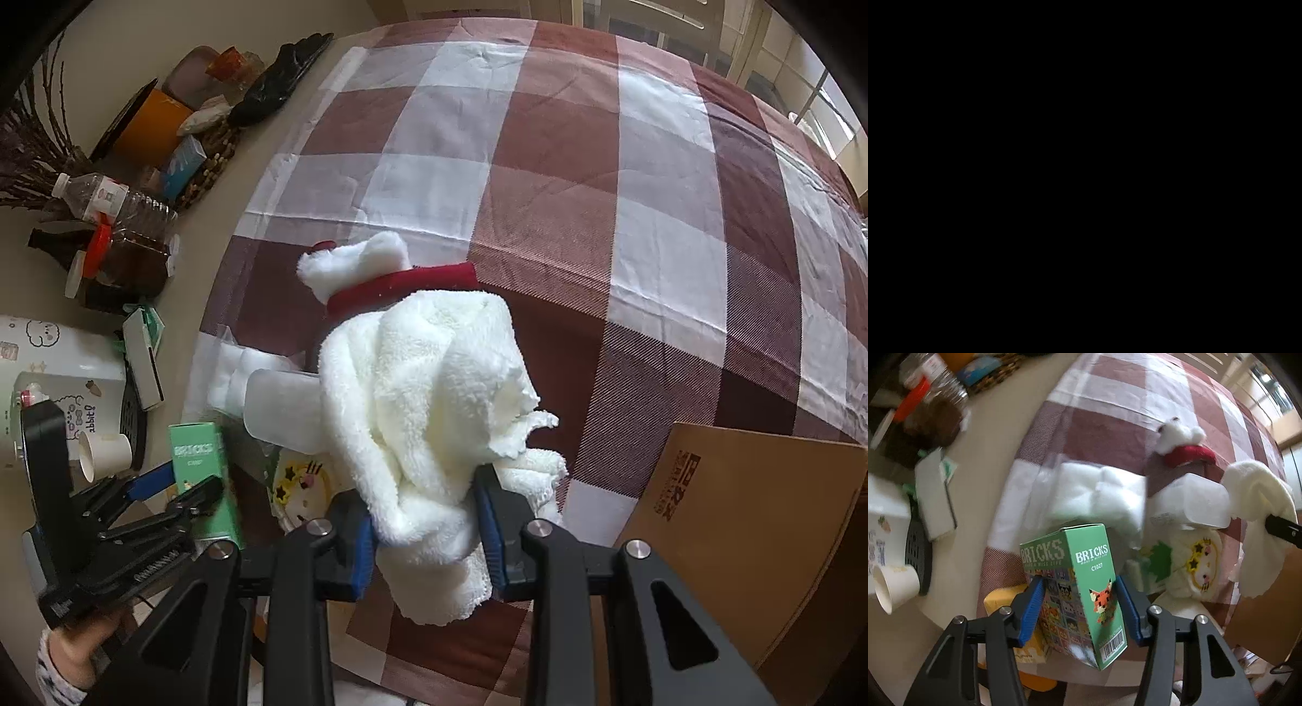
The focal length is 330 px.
Seen from the camera, the white fluffy towel @ (429, 414) lies at a depth of 0.101 metres.
The 3D distance between the point at (497, 571) and the white fluffy towel @ (429, 414) comes to 0.050 metres.
Seen from the camera, the point at (497, 571) lies at a depth of 0.071 metres.
The distance from the camera to the point at (584, 176) exceeds that to the point at (405, 544) by 0.123 metres.
